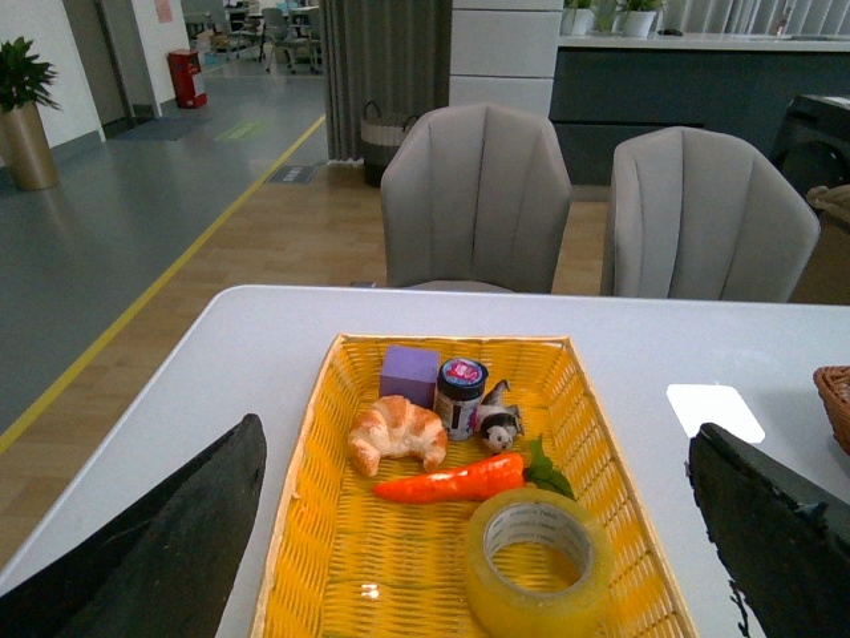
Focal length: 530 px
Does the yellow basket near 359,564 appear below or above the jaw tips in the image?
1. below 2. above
1
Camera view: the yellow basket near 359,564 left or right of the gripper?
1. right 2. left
2
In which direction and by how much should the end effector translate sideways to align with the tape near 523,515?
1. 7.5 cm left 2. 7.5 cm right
2
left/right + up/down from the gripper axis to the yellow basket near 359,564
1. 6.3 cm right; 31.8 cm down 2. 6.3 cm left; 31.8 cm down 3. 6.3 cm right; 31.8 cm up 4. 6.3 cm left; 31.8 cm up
2
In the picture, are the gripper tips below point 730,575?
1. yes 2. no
2
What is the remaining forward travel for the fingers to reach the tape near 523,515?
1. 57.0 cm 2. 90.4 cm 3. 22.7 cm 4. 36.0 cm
3
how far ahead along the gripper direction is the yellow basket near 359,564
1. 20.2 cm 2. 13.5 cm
1
